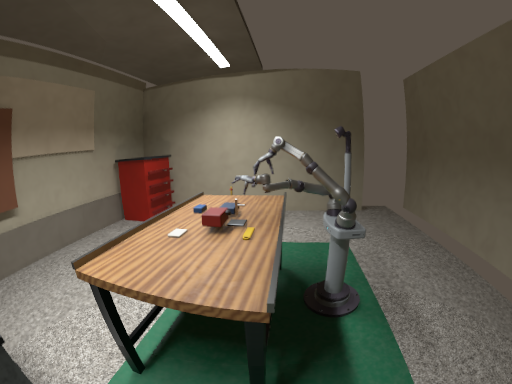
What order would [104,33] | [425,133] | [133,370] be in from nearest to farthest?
1. [133,370]
2. [104,33]
3. [425,133]

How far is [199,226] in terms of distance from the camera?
1.460m

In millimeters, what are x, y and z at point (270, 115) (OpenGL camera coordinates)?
(315, 1661, -4599)

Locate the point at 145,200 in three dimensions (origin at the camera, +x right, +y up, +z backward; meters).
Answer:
(-2.268, -0.174, -4.149)

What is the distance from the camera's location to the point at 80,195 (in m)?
3.211

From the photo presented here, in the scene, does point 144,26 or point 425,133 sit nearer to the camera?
point 144,26

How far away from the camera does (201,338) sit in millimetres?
1398

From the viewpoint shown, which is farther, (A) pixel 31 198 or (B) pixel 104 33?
(A) pixel 31 198

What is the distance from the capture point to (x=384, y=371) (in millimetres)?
932

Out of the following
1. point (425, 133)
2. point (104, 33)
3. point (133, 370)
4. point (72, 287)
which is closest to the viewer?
point (133, 370)

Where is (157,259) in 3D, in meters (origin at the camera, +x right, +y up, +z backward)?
(-0.483, -0.331, -0.976)

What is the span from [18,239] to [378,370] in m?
4.367

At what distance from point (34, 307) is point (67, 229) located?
6.375ft

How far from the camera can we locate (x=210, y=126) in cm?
484.3

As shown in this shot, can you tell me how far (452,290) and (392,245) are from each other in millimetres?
1310

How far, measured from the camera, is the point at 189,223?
4.994ft

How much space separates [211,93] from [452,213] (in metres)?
5.504

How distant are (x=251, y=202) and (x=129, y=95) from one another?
14.824 ft

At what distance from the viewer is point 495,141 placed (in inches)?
64.71

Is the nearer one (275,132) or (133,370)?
(133,370)

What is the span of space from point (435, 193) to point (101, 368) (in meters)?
5.283

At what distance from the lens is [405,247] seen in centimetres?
267.6

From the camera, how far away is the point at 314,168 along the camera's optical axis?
4.823 feet
